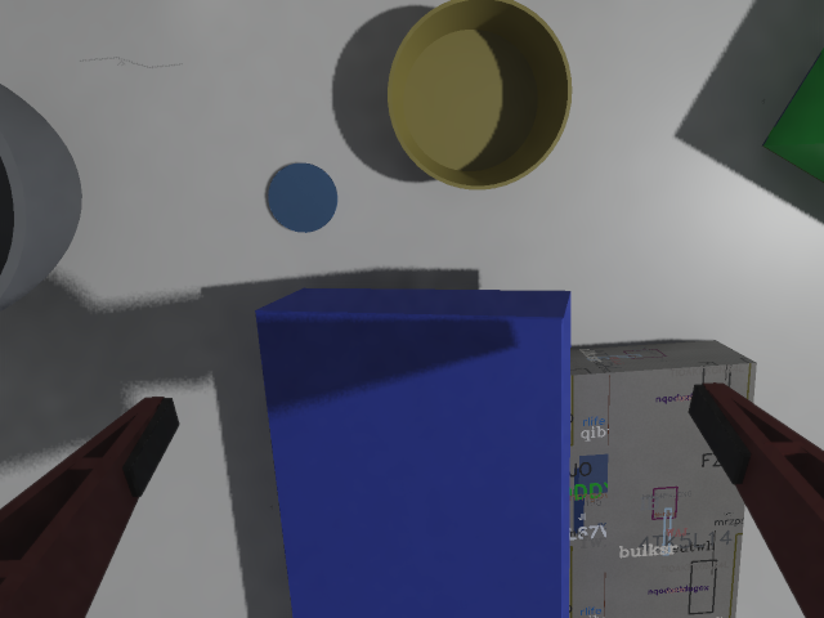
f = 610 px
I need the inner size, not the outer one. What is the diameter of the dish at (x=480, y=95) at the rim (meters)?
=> 0.052 metres.
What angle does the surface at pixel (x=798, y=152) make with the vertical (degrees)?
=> 0 deg.
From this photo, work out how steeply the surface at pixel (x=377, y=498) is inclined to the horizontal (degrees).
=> 20 deg.
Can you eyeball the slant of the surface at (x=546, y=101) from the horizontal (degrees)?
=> 79 deg.
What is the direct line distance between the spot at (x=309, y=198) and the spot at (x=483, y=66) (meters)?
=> 0.072 metres.
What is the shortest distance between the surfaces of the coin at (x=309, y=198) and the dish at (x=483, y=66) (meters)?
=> 0.029 metres.
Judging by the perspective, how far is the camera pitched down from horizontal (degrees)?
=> 76 deg.
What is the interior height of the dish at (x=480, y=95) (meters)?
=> 0.021 metres.
